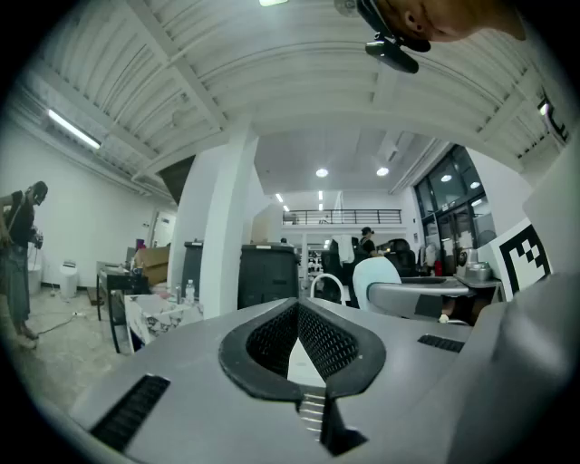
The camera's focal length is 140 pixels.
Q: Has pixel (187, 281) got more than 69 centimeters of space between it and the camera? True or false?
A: true
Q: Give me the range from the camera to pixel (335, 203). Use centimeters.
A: approximately 675.3 centimeters
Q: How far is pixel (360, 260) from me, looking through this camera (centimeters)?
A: approximately 133.4 centimeters
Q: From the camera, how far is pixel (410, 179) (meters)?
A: approximately 5.262 meters
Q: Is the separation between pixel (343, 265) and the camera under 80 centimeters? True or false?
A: false
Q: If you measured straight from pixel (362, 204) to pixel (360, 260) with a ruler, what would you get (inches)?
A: approximately 241.9 inches
